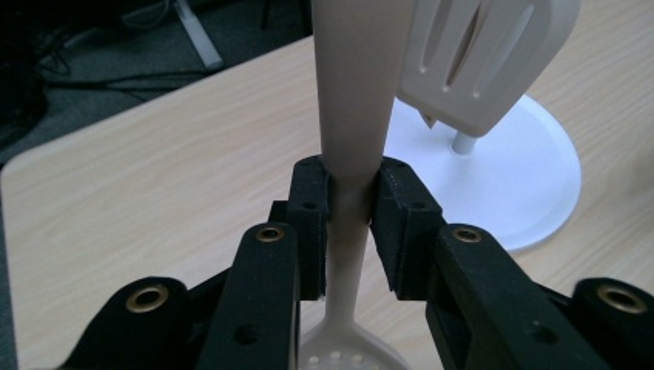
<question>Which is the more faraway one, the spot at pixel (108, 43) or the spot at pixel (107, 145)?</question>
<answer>The spot at pixel (108, 43)</answer>
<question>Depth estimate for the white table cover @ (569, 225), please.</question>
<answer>I'd need a view that shows the white table cover, and this one doesn't.</answer>
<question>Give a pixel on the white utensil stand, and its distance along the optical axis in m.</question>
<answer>(502, 168), 0.307 meters</answer>
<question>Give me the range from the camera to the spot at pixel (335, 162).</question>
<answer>0.094 meters</answer>
